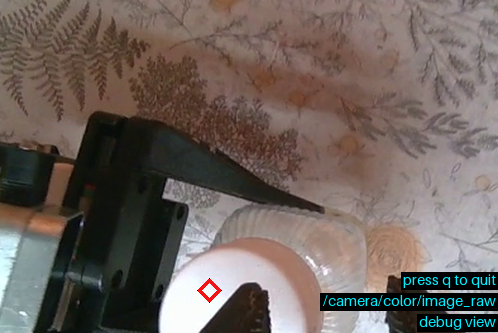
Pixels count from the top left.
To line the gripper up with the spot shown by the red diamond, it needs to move 29 mm to the left.
